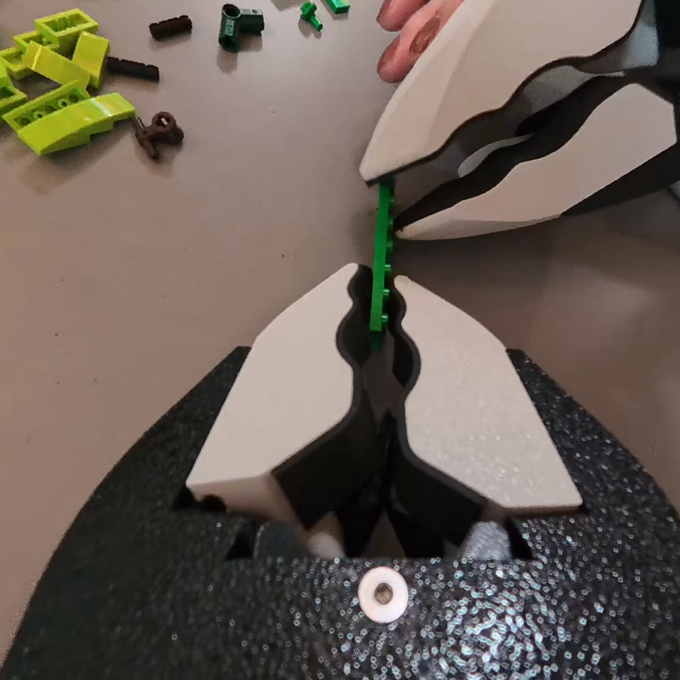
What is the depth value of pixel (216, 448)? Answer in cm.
The camera is 7.5cm from pixel (216, 448).

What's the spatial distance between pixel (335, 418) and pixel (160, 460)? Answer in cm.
approx 3.0cm

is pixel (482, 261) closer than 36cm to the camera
Yes

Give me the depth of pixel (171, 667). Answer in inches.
It's roughly 1.9in from the lens.

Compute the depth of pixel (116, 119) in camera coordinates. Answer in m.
About 0.135m.

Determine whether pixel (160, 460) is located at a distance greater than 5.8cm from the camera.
Yes

